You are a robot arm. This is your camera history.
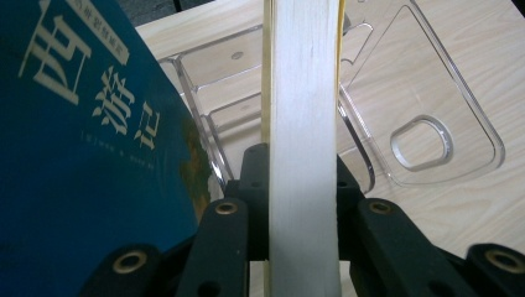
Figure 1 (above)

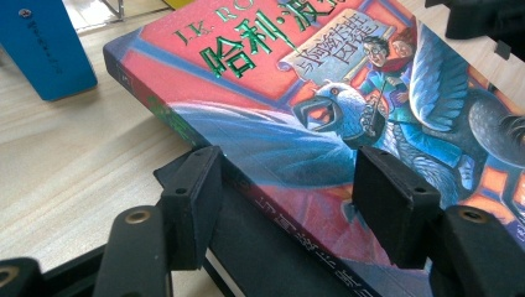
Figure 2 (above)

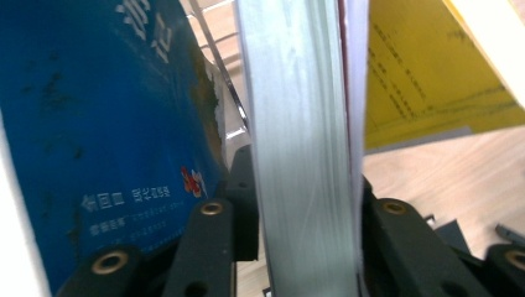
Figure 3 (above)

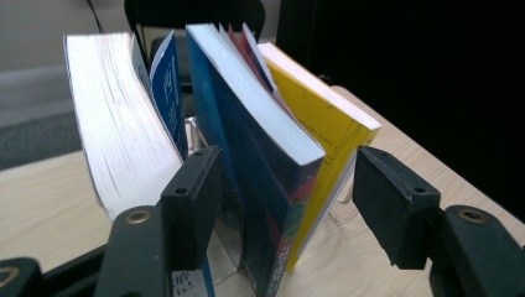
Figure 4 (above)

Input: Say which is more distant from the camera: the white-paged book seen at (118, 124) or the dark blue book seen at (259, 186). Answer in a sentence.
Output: The more distant is the dark blue book.
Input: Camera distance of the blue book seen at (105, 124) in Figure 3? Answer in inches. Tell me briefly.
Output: Close to 3.7 inches.
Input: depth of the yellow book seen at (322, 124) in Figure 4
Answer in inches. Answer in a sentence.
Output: It's roughly 8.2 inches from the lens.
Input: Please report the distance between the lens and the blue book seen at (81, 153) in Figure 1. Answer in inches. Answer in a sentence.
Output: It's about 3.7 inches away.
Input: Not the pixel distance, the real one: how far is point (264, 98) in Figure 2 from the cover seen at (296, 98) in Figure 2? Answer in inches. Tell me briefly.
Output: About 0.6 inches apart.
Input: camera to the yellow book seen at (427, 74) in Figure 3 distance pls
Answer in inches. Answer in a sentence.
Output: The depth is 4.1 inches.
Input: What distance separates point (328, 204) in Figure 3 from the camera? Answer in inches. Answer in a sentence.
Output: It's roughly 2.6 inches from the lens.
